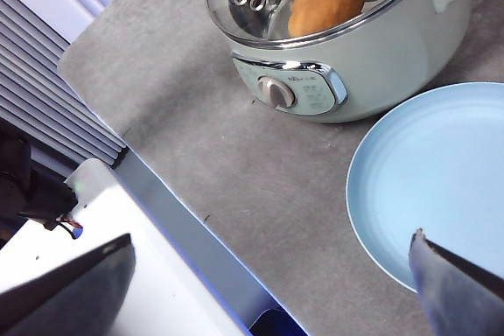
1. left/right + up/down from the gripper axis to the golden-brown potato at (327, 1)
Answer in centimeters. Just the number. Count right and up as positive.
(+5.2, +8.4)
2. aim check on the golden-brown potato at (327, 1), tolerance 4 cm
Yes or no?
no
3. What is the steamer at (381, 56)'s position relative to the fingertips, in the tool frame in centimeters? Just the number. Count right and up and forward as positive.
(+9.1, +3.9, +22.9)
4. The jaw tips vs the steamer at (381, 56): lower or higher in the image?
lower
